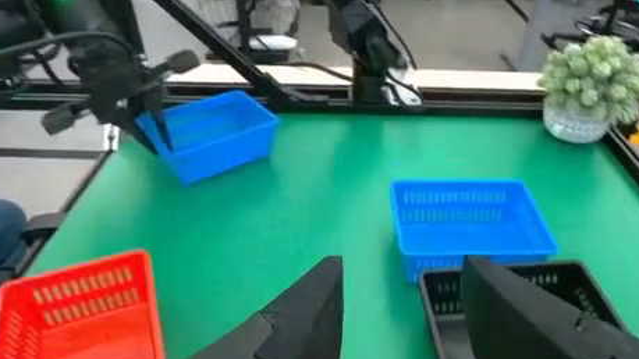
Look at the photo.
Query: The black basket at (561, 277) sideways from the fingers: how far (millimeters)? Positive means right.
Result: +170
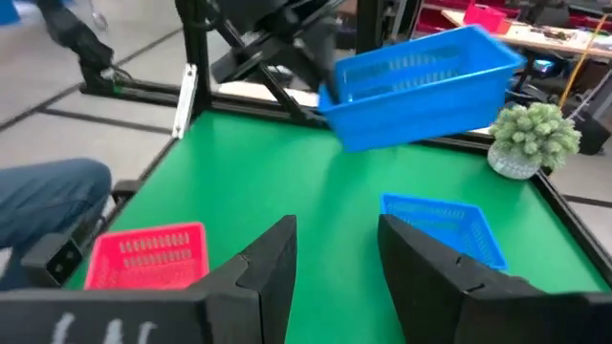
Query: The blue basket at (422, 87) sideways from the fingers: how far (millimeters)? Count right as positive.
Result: +74
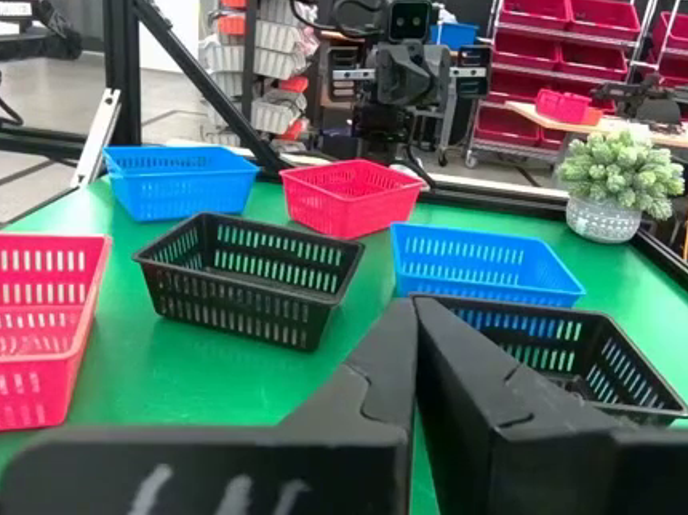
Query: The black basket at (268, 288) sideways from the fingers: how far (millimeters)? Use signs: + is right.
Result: -74
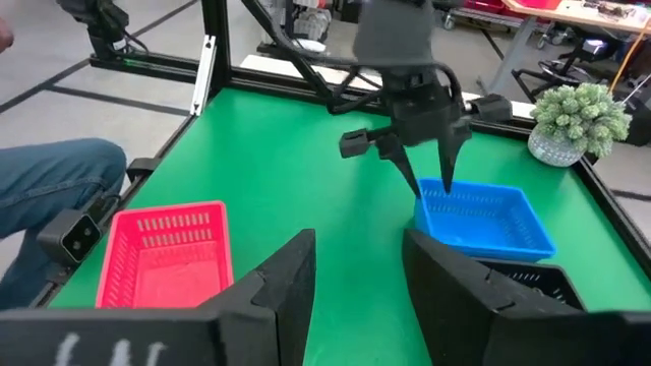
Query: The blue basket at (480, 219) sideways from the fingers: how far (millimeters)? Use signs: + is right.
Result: +212
